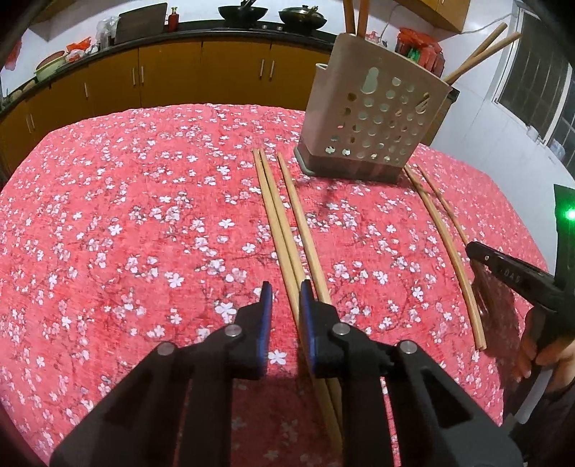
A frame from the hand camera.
The beige perforated holder at [374, 119] to the red tablecloth at [126, 216], how far? A rough figure will do.
Answer: 23cm.
Nearer to camera: the beige perforated holder at [374, 119], or the red tablecloth at [126, 216]?
Answer: The red tablecloth.
Now find how far the surface at [220, 94] is from the surface at [141, 340]. A rough figure will do.
Answer: 134cm.
Assess if the surface at [164, 307] is at a larger distance from the camera than the surface at [220, 94]. (Y/N)
Answer: N.
Estimate the distance that separates the surface at [400, 130] and the surface at [341, 372]. A rough figure will do.
Answer: 22cm.
How far does the camera sit from the surface at [235, 289]? A rough figure will do.
Answer: 13cm.
what is distance of the surface at [400, 130] to the camera
A rough figure will do.
Answer: 19cm.
From this vantage point, how far off is the surface at [141, 340]? A rough figure will do.
Answer: 9cm.
